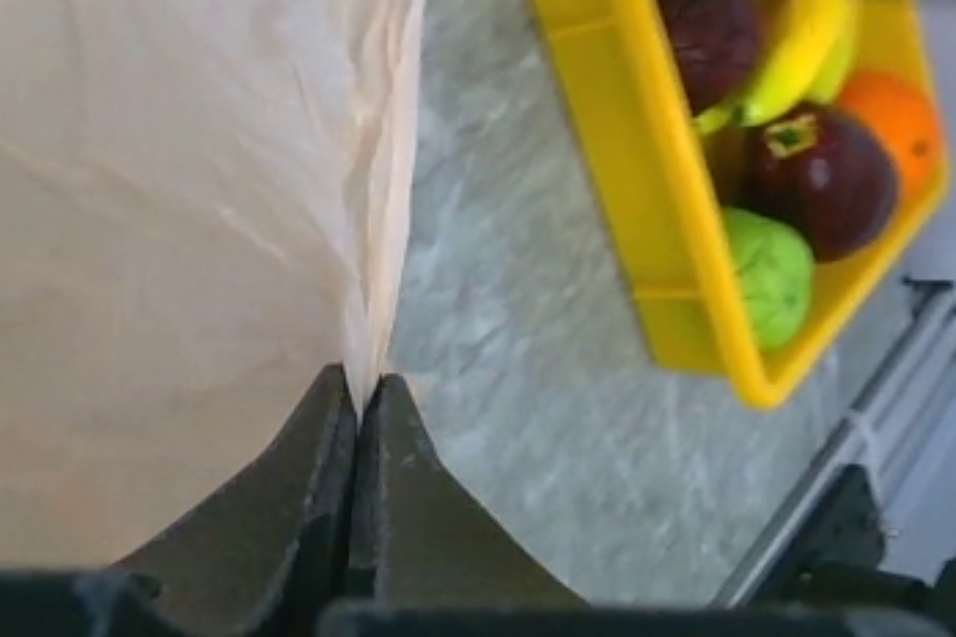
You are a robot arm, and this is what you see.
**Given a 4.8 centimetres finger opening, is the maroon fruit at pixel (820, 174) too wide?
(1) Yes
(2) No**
(1)

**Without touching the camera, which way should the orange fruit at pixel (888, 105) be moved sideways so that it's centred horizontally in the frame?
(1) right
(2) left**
(2)

